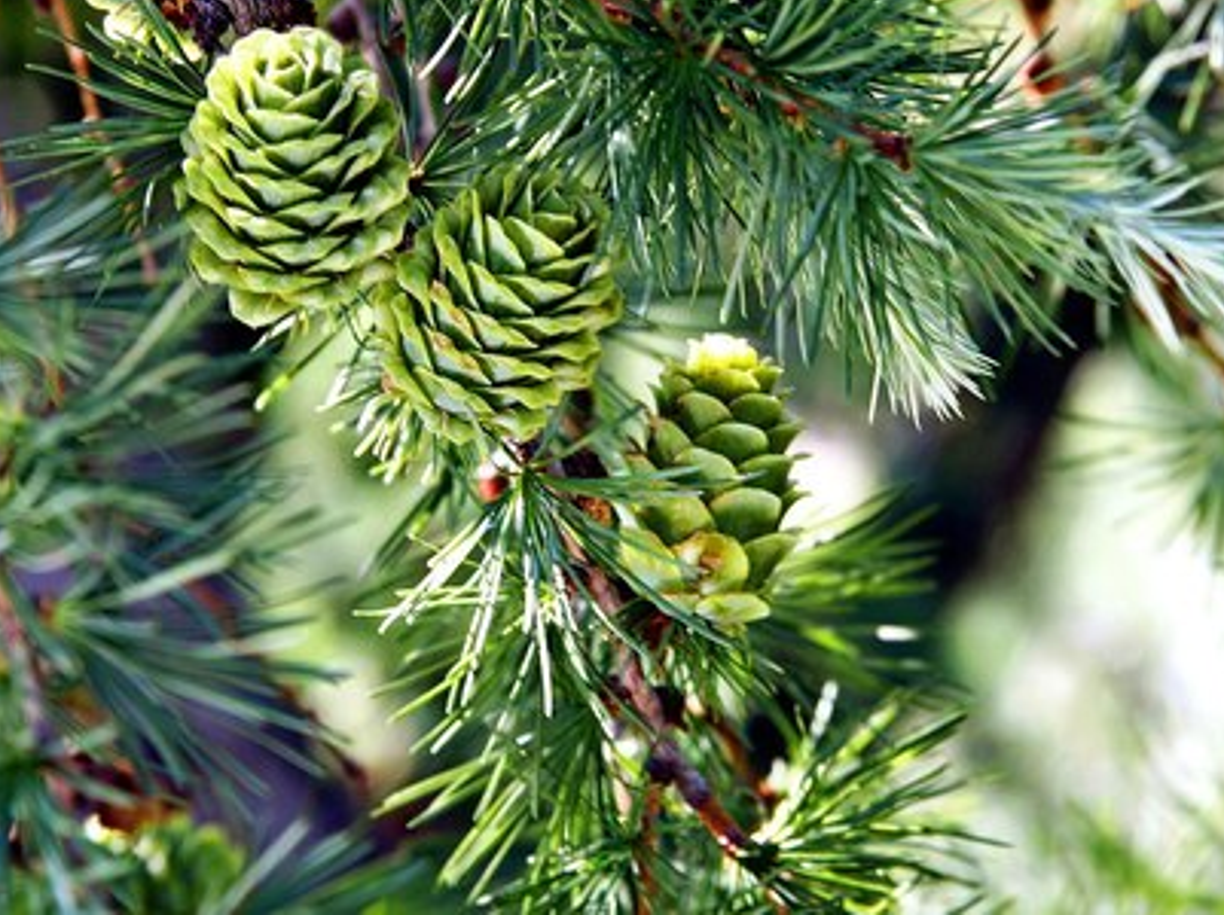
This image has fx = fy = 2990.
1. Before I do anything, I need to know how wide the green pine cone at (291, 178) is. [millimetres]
24 mm
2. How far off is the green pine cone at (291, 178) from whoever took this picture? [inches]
12.6 in
